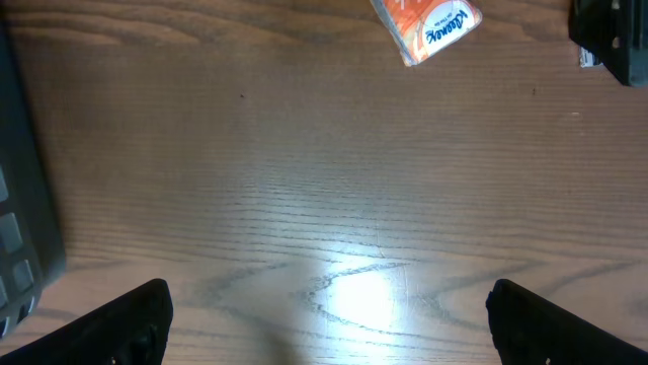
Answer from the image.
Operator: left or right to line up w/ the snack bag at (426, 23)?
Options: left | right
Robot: right
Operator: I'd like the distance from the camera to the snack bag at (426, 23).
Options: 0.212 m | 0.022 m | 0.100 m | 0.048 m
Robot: 0.212 m
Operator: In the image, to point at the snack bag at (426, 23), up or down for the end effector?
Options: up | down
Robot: up
